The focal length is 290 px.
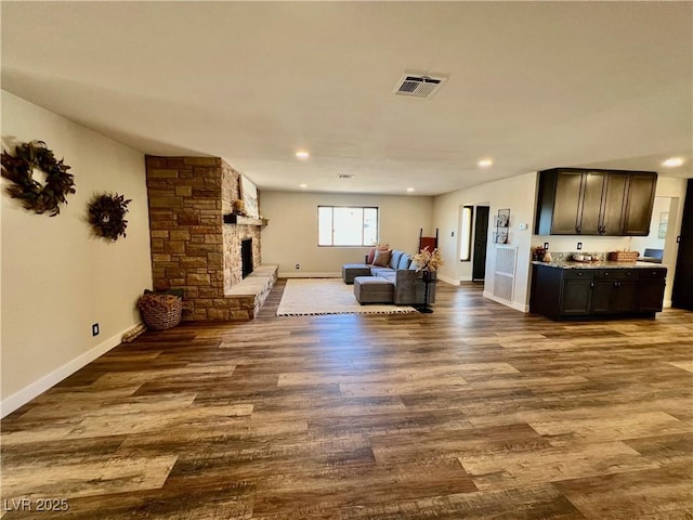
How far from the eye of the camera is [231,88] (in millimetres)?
2041

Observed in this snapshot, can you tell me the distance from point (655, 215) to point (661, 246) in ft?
2.59

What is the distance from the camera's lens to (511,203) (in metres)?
5.43

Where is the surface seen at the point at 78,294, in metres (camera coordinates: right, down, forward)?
(-2.63, 0.34, 2.80)

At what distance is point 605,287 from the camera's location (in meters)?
4.55

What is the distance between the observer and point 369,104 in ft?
7.52

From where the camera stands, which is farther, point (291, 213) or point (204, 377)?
point (291, 213)

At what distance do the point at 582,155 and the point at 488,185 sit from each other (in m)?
2.38

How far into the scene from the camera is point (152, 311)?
3.81 m

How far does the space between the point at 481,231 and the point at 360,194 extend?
3.52m

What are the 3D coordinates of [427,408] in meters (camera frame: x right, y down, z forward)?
(0.65, 1.19, 2.28)

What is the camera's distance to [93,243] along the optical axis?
9.89 feet

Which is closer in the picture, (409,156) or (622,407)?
(622,407)

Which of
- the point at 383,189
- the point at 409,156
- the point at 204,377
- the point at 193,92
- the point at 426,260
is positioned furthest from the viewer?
the point at 383,189

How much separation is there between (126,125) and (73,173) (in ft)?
2.27

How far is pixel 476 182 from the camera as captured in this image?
609 centimetres

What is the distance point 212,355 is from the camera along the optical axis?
3.17m

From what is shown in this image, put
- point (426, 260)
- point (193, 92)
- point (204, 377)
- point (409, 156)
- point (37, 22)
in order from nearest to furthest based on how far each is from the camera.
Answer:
point (37, 22) < point (193, 92) < point (204, 377) < point (409, 156) < point (426, 260)

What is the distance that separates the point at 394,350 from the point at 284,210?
5.68m

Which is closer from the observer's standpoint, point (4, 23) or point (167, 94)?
point (4, 23)

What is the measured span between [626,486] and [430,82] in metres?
2.70

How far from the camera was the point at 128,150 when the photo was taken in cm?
361

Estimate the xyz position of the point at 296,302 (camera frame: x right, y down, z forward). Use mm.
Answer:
(-954, 810, 5402)
